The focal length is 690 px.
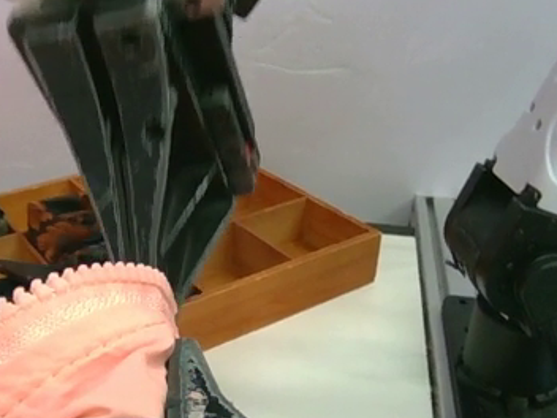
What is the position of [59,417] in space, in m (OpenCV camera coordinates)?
(-0.032, 0.031, 0.096)

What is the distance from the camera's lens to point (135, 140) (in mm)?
239

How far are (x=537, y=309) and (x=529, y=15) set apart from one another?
1.224 ft

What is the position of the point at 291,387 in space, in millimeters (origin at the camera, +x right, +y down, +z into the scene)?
(9, 125, 478)

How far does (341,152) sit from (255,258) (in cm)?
22.3

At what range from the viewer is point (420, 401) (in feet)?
1.559

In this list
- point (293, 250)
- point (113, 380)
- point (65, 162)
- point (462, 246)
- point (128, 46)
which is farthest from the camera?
point (65, 162)

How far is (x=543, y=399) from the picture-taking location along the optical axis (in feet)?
1.500

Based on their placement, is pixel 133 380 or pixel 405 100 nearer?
pixel 133 380

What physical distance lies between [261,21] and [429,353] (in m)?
0.371

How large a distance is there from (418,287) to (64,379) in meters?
0.534

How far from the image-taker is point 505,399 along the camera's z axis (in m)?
0.459

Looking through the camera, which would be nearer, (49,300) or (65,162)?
(49,300)

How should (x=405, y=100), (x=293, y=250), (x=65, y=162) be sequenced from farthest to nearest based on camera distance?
(x=65, y=162) > (x=405, y=100) > (x=293, y=250)

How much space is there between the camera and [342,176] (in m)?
0.772

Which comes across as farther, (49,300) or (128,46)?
(128,46)

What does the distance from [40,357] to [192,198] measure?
6.61 inches

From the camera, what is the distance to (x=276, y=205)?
0.629 metres

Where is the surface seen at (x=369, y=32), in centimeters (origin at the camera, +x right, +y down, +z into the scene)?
(8.5, -17.1, 70.6)

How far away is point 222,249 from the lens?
60.2 centimetres

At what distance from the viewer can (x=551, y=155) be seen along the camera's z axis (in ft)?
1.297

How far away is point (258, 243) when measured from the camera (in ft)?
1.886

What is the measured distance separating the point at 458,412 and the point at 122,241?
0.992 ft
